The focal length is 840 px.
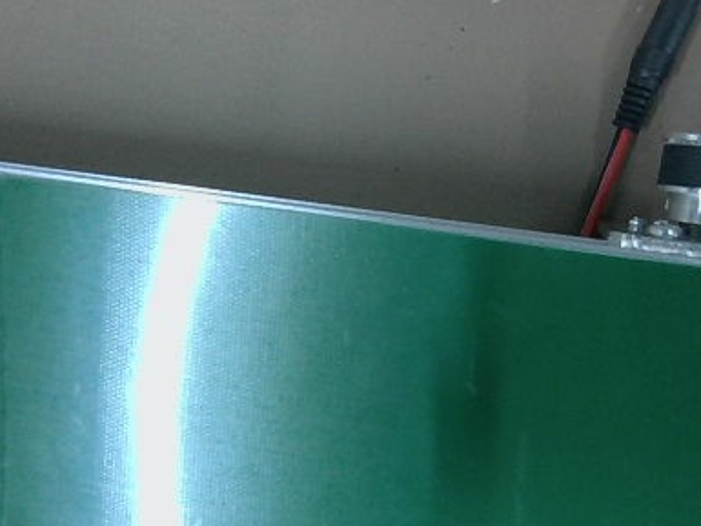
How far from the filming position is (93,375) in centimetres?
21.1

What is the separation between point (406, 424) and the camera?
19.5 centimetres

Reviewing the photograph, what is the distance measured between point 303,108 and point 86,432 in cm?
11.3

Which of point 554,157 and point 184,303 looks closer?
point 184,303

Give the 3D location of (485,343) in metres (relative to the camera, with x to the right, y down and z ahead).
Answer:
(0.031, 0.018, 0.189)

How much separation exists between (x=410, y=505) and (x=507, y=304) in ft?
0.175

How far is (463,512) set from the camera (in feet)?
0.636

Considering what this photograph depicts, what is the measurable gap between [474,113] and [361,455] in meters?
0.109

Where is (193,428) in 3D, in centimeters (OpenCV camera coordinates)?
(-3.8, 4.0, 20.7)

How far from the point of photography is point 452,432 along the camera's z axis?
0.193 m

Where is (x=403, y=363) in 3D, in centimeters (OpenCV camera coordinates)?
(1.2, 2.3, 19.4)

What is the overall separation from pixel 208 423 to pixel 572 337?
0.089m

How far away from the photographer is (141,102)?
0.271m

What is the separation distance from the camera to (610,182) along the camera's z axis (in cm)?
23.8

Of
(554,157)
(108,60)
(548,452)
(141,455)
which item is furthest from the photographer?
(108,60)

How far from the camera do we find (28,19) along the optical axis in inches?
10.90

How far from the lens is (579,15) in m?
0.241

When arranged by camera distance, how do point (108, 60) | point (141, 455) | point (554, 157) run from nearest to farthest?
1. point (141, 455)
2. point (554, 157)
3. point (108, 60)

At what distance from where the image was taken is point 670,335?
179mm

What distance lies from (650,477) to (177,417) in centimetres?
11.3

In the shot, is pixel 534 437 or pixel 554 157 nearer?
pixel 534 437

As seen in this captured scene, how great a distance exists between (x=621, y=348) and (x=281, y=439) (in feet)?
0.271

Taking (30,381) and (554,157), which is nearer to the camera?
(30,381)
